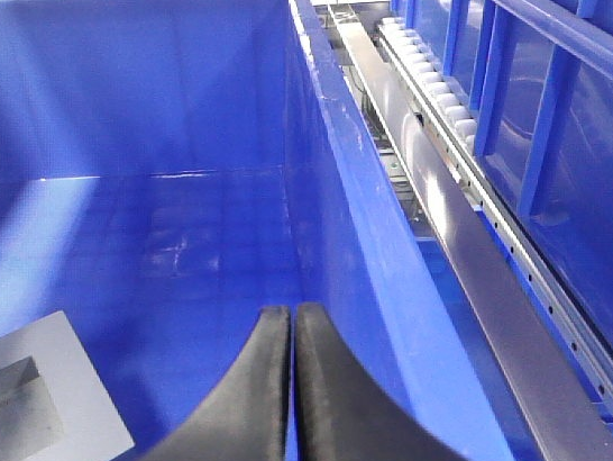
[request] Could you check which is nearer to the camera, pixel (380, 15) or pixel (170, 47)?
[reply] Pixel (170, 47)
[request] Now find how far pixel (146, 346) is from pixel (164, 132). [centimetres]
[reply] ~22.8 cm
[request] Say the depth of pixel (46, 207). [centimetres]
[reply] ~49.5 cm
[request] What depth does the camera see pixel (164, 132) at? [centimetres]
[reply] ~51.5 cm
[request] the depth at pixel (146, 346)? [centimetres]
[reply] ~36.4 cm
